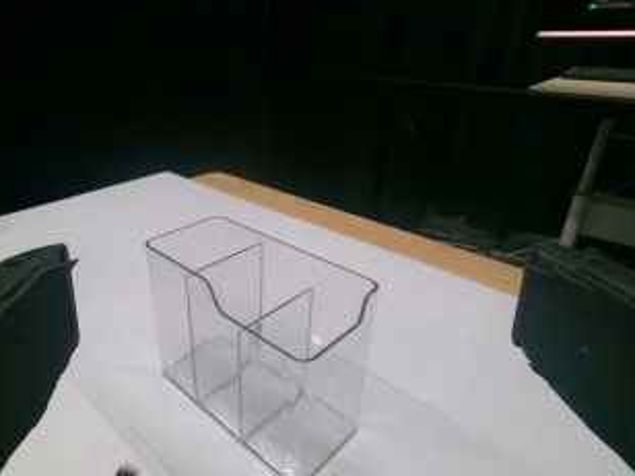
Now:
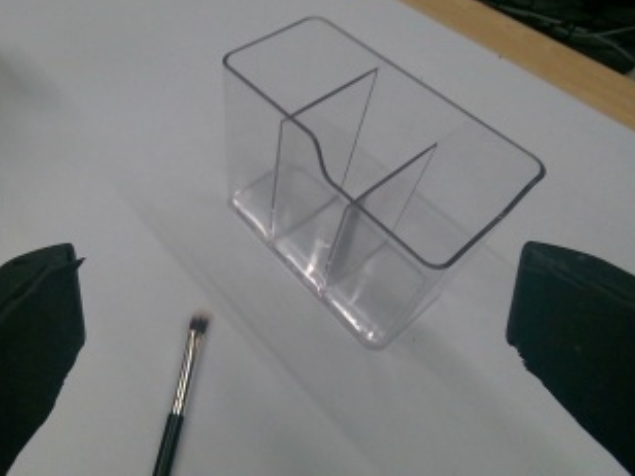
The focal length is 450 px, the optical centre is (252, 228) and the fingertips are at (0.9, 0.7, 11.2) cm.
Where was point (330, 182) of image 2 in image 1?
[224, 315]
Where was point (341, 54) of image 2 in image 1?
[235, 236]
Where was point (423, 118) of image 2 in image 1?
[300, 271]
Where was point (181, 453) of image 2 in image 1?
out of view
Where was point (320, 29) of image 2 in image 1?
[221, 223]
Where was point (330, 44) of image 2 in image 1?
[228, 231]
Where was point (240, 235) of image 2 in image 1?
[170, 398]
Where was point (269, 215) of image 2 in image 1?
[193, 376]
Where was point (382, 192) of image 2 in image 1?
[273, 326]
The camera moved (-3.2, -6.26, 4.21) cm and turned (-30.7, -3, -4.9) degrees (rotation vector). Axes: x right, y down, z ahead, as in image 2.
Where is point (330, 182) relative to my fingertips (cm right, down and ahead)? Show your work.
In image 1: (224, 315)
Lens distortion: small
Without the rotation = (224, 315) rotated by (30.7, 3, 4.9) degrees = (251, 65)
Shift in y = 65 − 182 = -117 px
Pixels from centre = 65 − 228 = -163 px
Depth = (focal length × move down − pixels from centre × move ahead) / shift = (450 × (-6.26) − (-163) × 4.21) / (-117) = (-2817 − (-686.23)) / (-117) = -2130.77 / (-117) = 18.2 cm
Right of the camera = (x − centre x) × depth / focal length = (330 − 252) × 18.2 / 450 = 3.2 cm
Down from the camera = (y − centre y) × depth / focal length = (182 − 228) × 18.2 / 450 = -1.9 cm
From the fingertips = (right, down, depth) − fingertips = (3.2, -1.9, 18.2) − (0.9, 0.7, 11.2) = (2.3, -2.6, 7.0) cm
Between the fingers? no
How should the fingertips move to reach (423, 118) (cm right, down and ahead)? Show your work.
In image 1: (300, 271)
Lens distortion: small
Without the rotation = (300, 271) rotated by (30.7, 3, 4.9) degrees = (337, 21)
Shift in y = 21 − 118 = -97 px
Pixels from centre = 21 − 228 = -207 px
Depth = (focal length × move down − pixels from centre × move ahead) / shift = (450 × (-6.26) − (-207) × 4.21) / (-97) = (-2817 − (-871.47)) / (-97) = -1945.53 / (-97) = 20.1 cm
Right of the camera = (x − centre x) × depth / focal length = (423 − 252) × 20.1 / 450 = 7.6 cm
Down from the camera = (y − centre y) × depth / focal length = (118 − 228) × 20.1 / 450 = -4.9 cm
From the fingertips = (right, down, depth) − fingertips = (7.6, -4.9, 20.1) − (0.9, 0.7, 11.2) = (6.7, -5.6, 8.9) cm
Between the fingers? no
